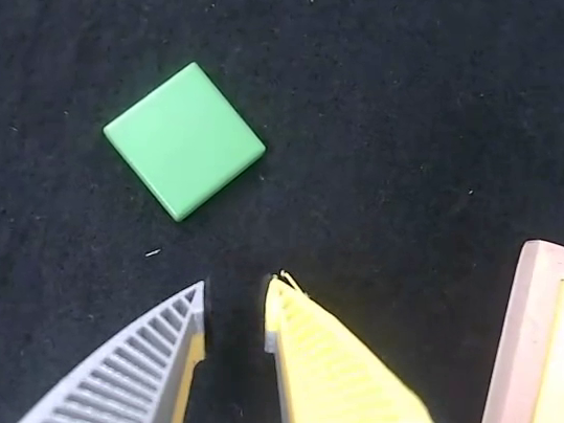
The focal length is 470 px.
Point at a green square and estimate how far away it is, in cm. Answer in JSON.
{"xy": [186, 138], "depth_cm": 14.2}
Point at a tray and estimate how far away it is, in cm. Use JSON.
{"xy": [541, 368], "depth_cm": 14.9}
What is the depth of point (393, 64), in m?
0.16
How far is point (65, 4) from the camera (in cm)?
15.1
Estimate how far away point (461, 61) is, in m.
0.16
